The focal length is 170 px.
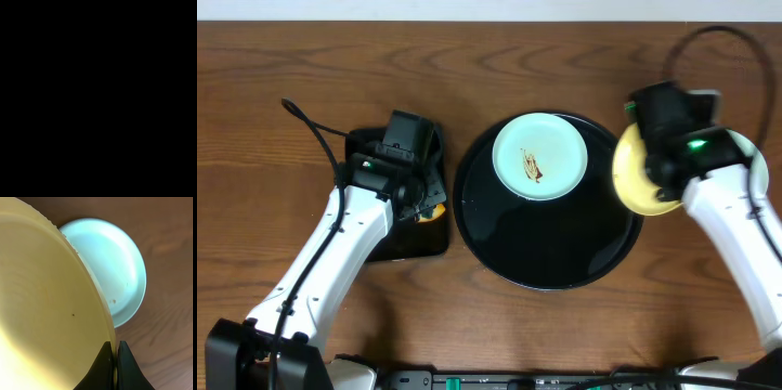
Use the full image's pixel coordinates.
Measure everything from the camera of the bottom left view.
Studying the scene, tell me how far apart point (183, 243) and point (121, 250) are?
188 mm

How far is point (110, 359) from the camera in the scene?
0.242 feet

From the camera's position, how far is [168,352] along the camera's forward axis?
0.360 meters

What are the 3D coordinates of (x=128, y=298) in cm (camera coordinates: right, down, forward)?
(6.2, 1.0, 32.7)

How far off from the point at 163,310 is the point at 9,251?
1.055 feet

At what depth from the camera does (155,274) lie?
1.199ft

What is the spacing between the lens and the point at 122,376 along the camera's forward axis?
0.205ft

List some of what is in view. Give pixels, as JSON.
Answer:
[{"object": "plate", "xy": [13, 304]}]

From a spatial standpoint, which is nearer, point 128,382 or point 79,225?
point 128,382

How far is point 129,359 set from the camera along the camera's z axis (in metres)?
0.074

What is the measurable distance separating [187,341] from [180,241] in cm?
24.0

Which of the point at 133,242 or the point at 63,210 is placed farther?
the point at 133,242

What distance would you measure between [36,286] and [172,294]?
33.5cm

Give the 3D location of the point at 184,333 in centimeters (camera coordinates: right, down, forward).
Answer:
(20.2, 9.2, 38.3)

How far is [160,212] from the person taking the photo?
38.9 cm

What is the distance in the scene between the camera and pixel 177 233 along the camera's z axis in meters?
0.406

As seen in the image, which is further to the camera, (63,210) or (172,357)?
(172,357)

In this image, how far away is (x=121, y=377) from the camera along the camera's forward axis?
62 millimetres
